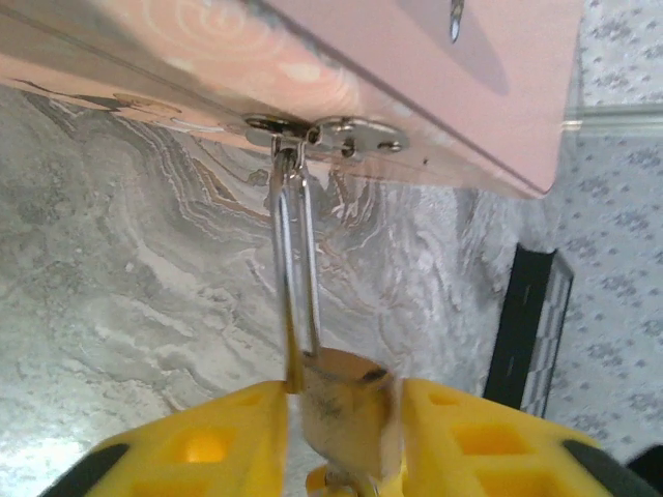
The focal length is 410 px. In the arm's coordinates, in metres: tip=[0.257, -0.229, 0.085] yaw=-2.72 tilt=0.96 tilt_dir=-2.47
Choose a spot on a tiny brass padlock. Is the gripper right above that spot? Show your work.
Tiny brass padlock: pixel (348, 399)
Going straight down, the gripper lands at: (342, 402)
Error right in the image ≈ -0.003 m
Error up in the image ≈ 0.003 m
Image right, in the arm's axes = (cos(yaw), sin(yaw)) = (cos(-2.72), sin(-2.72)) = (-0.912, -0.409)
Image up, in the arm's axes = (-sin(yaw), cos(yaw)) = (0.409, -0.912)
Move = error right × image right + error up × image up = -0.003 × (-0.912, -0.409) + 0.003 × (0.409, -0.912) = (0.004, -0.002) m
Target = tip + move = (0.257, -0.229) + (0.004, -0.002) = (0.261, -0.231) m
Length of the move = √(0.004² + (-0.002)²) = 0.004 m
Lined up (within 0.02 m)? 0.004 < 0.02, so yes
